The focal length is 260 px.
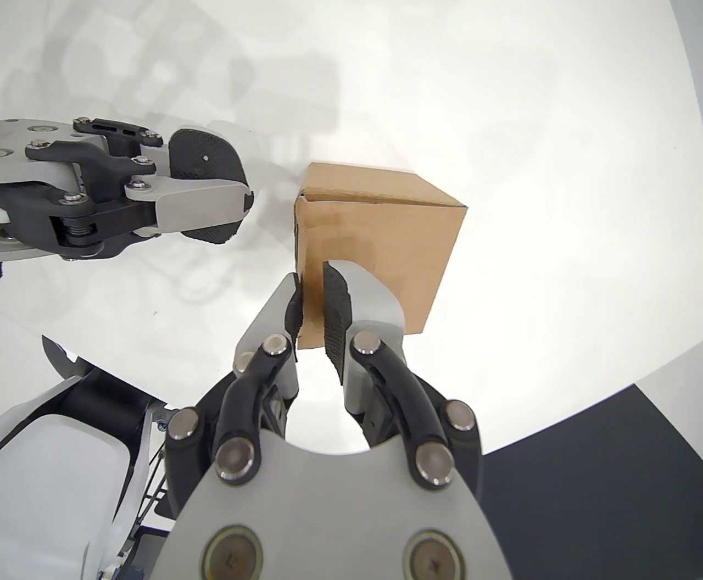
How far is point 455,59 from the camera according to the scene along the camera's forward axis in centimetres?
15.8

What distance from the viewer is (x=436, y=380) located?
320 millimetres

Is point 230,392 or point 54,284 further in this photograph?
point 54,284

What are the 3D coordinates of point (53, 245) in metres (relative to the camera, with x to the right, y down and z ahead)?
(-0.104, -0.014, 0.091)

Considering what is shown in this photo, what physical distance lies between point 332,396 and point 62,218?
12.17 inches

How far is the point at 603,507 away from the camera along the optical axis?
0.38 meters

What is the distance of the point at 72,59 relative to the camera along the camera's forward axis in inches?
6.00

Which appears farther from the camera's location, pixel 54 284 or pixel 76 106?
pixel 54 284

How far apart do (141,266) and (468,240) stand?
289mm

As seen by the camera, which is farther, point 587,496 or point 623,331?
point 587,496

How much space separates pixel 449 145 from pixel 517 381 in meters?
0.30

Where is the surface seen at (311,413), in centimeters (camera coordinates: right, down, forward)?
(-3.7, 17.6, 35.3)

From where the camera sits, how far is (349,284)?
0.302ft

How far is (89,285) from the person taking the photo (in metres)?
0.24

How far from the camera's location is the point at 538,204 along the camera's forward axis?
20.6 centimetres

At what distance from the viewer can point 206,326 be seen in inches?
10.68

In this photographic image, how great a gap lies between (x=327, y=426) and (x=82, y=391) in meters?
0.57
